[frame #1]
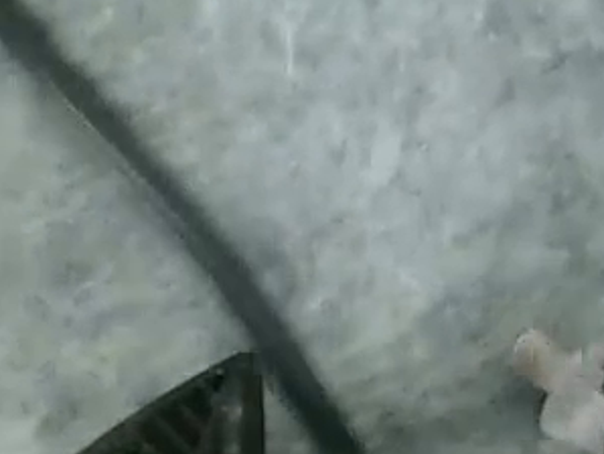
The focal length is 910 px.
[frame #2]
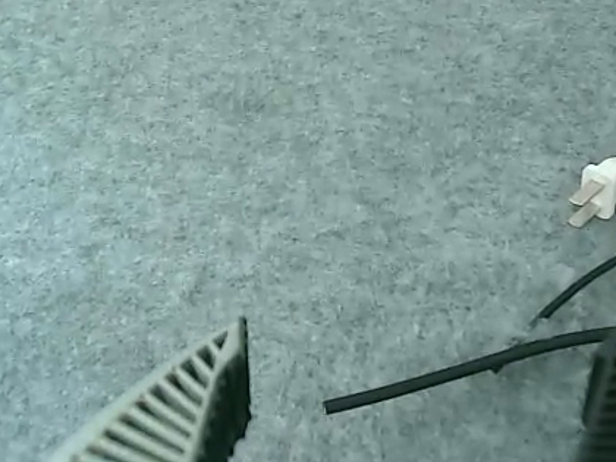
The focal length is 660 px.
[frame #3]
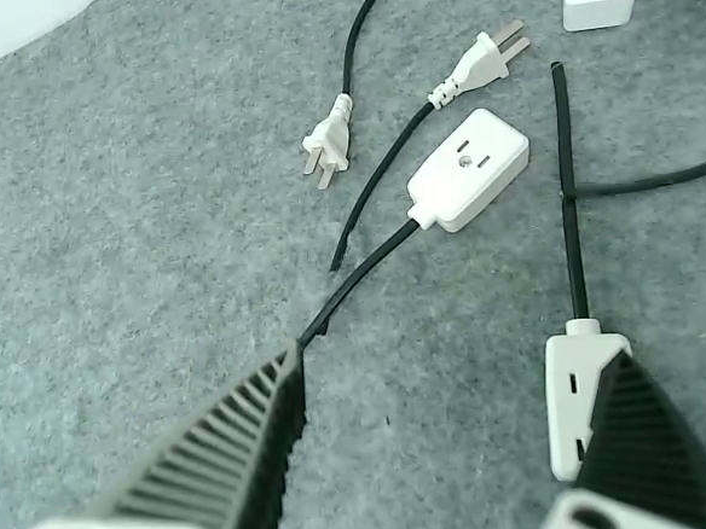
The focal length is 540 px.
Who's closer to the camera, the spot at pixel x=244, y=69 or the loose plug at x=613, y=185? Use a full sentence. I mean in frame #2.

Checking the spot at pixel x=244, y=69 against the loose plug at x=613, y=185, the one with less depth is the loose plug at x=613, y=185.

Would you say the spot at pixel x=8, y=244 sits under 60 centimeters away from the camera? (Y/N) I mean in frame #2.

Y.

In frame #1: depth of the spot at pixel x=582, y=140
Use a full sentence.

The distance between the lens and the spot at pixel x=582, y=140 is 13.0 centimeters.

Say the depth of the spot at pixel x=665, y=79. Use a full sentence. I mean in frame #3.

From the lens, the spot at pixel x=665, y=79 is about 24.6 centimeters away.

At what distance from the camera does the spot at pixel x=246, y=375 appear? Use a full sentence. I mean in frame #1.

From where the picture was taken, the spot at pixel x=246, y=375 is about 12.3 centimeters away.

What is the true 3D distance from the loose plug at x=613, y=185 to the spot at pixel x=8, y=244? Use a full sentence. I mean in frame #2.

The actual distance between the loose plug at x=613, y=185 and the spot at pixel x=8, y=244 is close to 27.2 centimeters.

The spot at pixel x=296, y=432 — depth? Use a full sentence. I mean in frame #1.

The camera depth at the spot at pixel x=296, y=432 is 13.3 centimeters.

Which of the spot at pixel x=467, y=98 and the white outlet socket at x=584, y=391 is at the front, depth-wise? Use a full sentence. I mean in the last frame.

Measured from the camera, the closer of the spot at pixel x=467, y=98 and the white outlet socket at x=584, y=391 is the white outlet socket at x=584, y=391.

